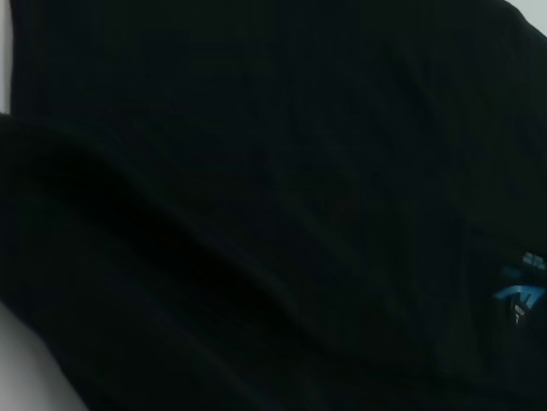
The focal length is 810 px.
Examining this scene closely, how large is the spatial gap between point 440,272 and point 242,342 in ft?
0.432

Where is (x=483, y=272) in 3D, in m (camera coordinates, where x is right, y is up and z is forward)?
(0.095, -0.031, 0.373)

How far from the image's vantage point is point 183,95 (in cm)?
28.1

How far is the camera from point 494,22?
0.557 meters

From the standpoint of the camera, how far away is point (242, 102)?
30.5cm

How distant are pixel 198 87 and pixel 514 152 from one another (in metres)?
0.250

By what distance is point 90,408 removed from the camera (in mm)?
202

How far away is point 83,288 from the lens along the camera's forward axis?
20.6 cm

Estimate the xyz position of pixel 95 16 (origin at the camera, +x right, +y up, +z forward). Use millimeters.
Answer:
(-58, 62, 266)

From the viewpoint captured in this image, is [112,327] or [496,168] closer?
[112,327]

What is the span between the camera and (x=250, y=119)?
303 mm

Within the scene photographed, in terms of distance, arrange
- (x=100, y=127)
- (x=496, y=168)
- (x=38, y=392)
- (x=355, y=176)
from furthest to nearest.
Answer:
(x=496, y=168), (x=355, y=176), (x=100, y=127), (x=38, y=392)

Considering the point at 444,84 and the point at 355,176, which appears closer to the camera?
the point at 355,176

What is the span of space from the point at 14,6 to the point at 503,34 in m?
0.395

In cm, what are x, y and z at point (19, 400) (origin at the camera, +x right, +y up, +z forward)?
(-5.9, -4.5, 19.1)

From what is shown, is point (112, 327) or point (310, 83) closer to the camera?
point (112, 327)

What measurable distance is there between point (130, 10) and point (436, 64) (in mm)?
226

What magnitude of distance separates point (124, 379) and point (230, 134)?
111 mm

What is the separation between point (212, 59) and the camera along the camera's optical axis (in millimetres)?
304

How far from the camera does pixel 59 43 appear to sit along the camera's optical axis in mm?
251

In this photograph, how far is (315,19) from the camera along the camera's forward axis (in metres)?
0.387

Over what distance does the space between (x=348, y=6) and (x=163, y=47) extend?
0.161 m

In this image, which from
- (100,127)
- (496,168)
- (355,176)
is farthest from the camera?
(496,168)
